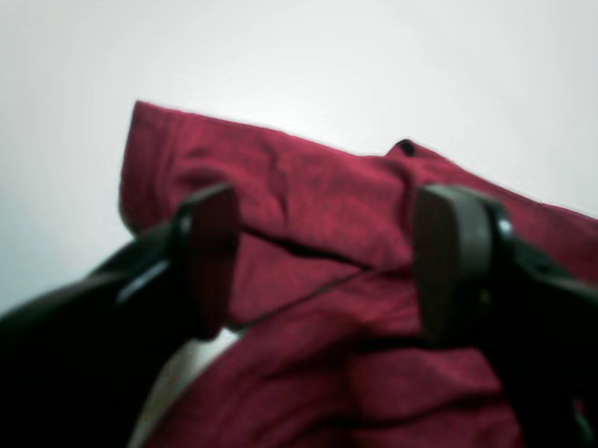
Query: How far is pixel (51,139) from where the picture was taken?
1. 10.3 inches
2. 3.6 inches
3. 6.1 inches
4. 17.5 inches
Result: 3
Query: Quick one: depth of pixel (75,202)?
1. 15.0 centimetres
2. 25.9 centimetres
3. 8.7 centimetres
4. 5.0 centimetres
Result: 1
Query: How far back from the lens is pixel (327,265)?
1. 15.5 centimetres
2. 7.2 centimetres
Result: 1
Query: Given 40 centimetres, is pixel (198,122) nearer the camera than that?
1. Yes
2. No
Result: 1
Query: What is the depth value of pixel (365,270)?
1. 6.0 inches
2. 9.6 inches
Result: 1
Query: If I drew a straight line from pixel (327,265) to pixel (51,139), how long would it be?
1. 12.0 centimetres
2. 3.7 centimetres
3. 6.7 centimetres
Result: 1
